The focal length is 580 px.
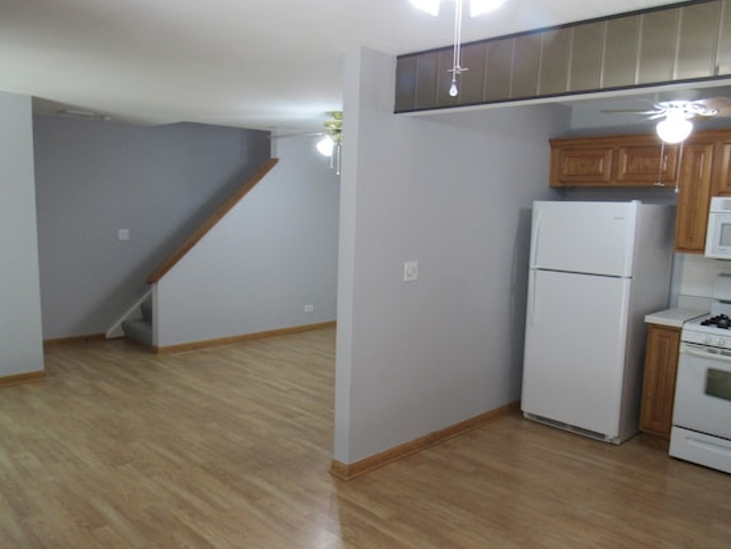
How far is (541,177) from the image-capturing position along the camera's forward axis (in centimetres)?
479

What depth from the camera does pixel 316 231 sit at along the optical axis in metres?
7.27

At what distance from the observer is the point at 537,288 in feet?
14.4

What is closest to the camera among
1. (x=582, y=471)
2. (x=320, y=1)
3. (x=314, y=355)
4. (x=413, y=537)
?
(x=320, y=1)

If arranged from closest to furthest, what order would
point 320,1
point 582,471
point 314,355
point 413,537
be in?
point 320,1 < point 413,537 < point 582,471 < point 314,355

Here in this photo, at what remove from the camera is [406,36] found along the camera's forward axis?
293cm

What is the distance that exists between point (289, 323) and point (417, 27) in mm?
4929

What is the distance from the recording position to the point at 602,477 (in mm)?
3563

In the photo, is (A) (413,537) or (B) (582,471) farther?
(B) (582,471)

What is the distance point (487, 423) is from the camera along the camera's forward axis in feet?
14.5

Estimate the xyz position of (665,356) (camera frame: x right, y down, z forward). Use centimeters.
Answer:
(210, 57, 402)

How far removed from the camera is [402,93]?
132 inches

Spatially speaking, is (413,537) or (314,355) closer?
(413,537)

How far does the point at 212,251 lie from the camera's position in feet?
20.8

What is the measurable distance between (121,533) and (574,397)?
311 cm

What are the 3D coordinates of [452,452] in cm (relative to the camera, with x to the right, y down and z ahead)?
(58, 120, 386)

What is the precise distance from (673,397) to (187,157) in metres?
5.97

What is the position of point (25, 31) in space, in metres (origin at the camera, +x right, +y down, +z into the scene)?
(-1.70, -1.22, 2.93)

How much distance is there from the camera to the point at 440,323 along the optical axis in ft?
12.9

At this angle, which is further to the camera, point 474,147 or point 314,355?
point 314,355

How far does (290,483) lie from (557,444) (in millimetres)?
1931

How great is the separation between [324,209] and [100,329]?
3.02 meters

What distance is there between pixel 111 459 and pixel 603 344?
3.39 m
